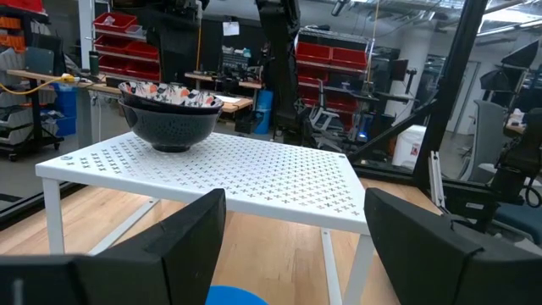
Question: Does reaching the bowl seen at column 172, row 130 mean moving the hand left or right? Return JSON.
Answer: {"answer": "left"}

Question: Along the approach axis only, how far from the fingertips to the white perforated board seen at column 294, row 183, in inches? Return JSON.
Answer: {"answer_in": 6.6}

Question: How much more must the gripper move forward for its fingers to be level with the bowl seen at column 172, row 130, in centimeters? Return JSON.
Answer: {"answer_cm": 19.3}

